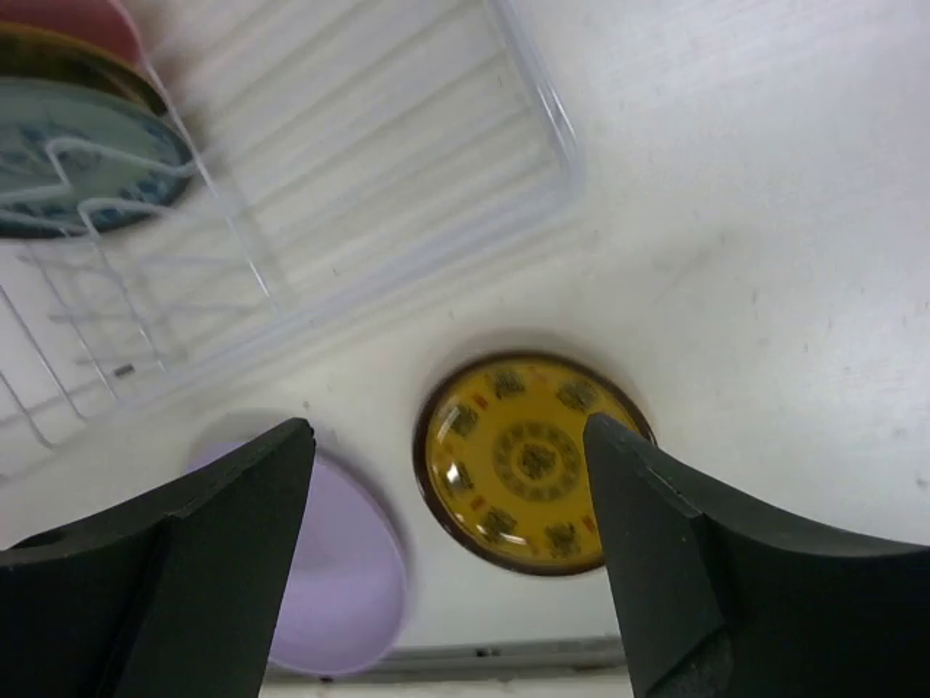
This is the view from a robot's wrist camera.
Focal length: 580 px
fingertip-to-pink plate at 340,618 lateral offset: Left: 9 cm.
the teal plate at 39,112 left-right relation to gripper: Left.
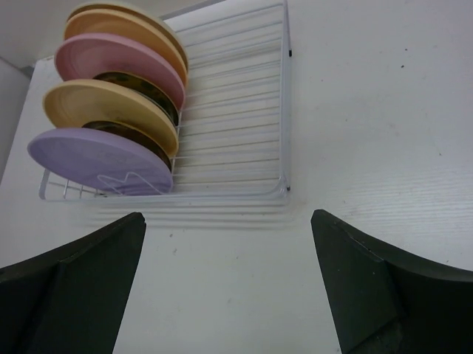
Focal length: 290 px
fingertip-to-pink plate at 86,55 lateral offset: Left: 22 cm.
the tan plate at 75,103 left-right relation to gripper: Left.
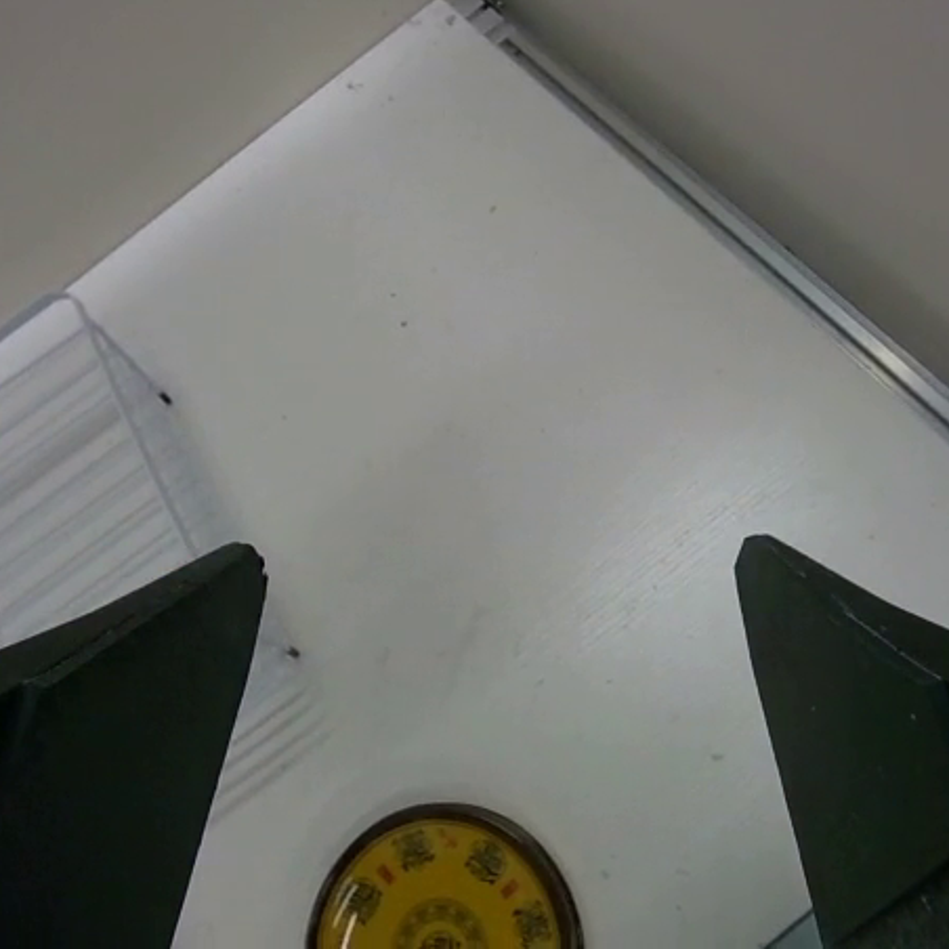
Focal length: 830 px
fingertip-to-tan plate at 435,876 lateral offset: Left: 4 cm.
